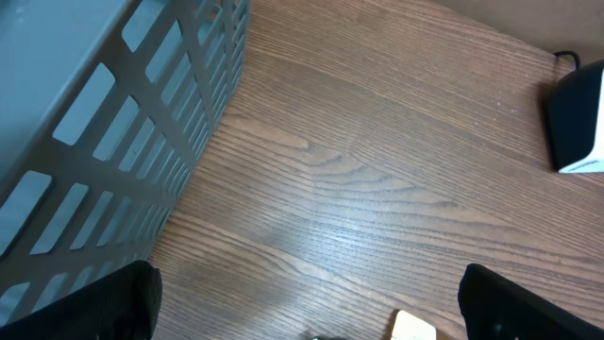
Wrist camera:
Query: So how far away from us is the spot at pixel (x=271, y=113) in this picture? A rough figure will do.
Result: Approximately 0.35 m
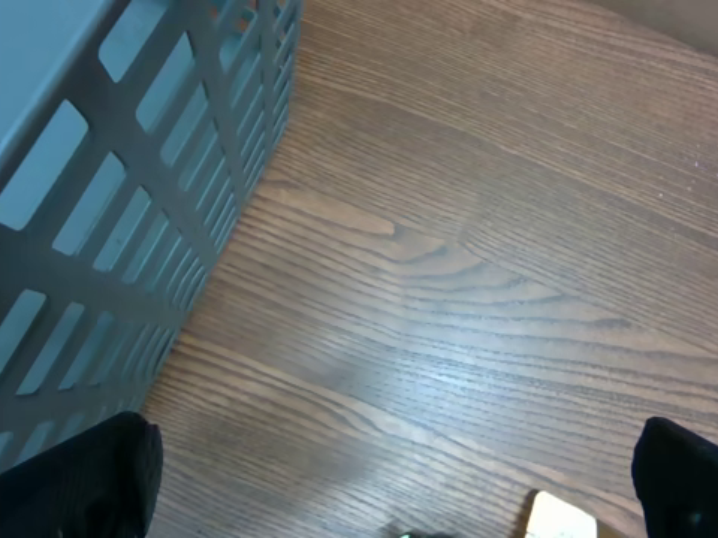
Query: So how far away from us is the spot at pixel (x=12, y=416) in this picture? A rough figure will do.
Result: Approximately 0.14 m
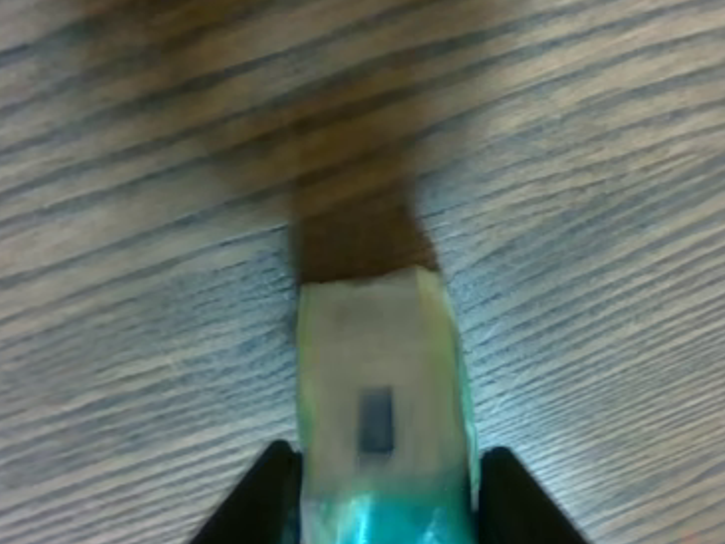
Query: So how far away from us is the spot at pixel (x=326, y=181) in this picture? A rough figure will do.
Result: Approximately 0.12 m
